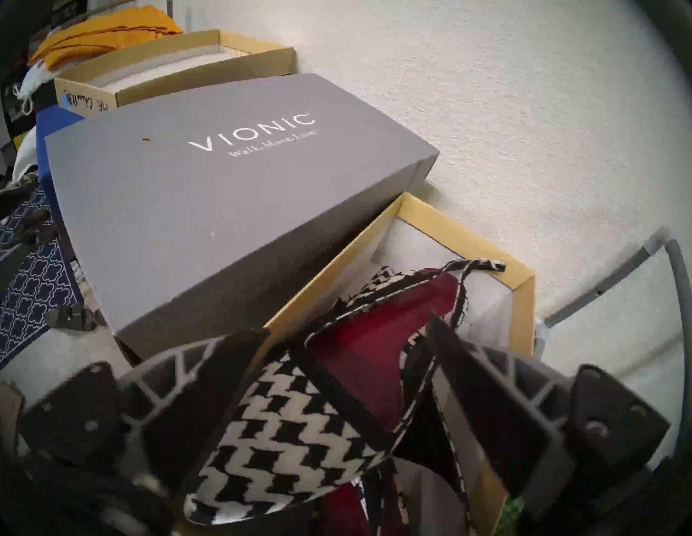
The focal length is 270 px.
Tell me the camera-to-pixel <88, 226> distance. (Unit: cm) roughly 10.7 cm
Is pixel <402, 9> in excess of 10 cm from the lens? yep
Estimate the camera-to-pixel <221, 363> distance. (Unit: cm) roughly 8.4 cm
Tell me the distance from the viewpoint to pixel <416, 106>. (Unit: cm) roughly 29.5 cm
